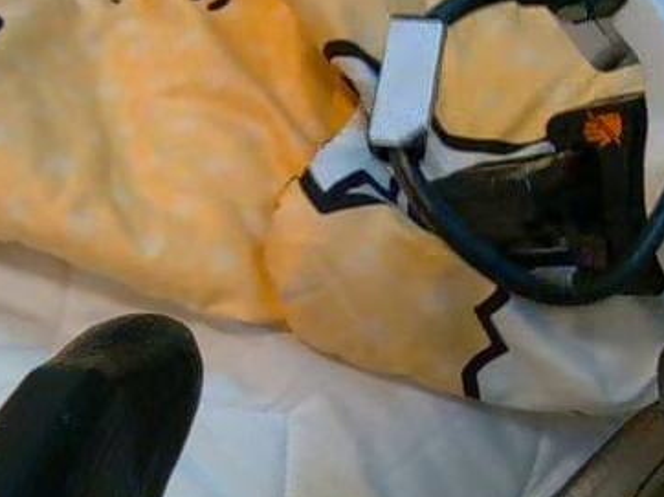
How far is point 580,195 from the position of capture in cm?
22.0

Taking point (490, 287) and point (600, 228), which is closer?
point (600, 228)

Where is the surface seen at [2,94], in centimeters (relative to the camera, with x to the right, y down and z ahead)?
(-13.0, -6.1, 30.4)

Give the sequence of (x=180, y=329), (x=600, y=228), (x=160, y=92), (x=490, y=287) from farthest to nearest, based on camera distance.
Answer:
1. (x=160, y=92)
2. (x=490, y=287)
3. (x=600, y=228)
4. (x=180, y=329)

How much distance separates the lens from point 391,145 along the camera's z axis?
24.3 centimetres

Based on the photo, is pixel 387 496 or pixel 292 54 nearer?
pixel 387 496

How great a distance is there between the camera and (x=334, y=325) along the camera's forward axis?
277mm

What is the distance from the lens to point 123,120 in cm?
33.0

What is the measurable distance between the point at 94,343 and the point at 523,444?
0.839 feet

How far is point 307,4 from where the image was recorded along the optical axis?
0.972 feet

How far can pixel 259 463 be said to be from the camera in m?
0.267

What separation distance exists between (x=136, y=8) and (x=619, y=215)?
284 millimetres

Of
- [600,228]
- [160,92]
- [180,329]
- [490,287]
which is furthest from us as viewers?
[160,92]

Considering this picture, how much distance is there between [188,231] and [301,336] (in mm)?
59

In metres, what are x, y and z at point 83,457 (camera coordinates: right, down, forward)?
(-0.022, 0.019, 0.067)

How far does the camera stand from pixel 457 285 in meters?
0.266

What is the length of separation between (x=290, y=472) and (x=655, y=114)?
6.70 inches

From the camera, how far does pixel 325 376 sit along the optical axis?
0.285 metres

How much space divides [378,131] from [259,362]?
3.98 inches

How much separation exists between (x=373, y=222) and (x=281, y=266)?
0.122 ft

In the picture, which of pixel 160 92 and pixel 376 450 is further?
pixel 160 92

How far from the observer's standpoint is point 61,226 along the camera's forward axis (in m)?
0.284

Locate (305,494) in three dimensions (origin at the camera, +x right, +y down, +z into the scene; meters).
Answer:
(-0.009, 0.089, 0.266)
